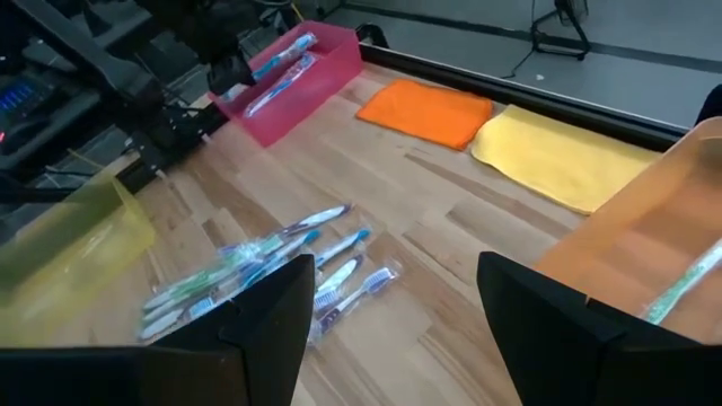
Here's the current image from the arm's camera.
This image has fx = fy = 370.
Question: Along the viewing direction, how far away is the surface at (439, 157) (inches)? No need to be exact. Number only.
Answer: 18

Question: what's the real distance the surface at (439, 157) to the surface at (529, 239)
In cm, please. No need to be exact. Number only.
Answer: 16

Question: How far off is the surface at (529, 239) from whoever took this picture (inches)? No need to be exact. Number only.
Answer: 14

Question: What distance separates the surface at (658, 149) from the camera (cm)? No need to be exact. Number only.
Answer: 36

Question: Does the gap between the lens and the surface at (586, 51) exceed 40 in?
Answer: Yes

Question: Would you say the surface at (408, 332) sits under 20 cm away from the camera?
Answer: No

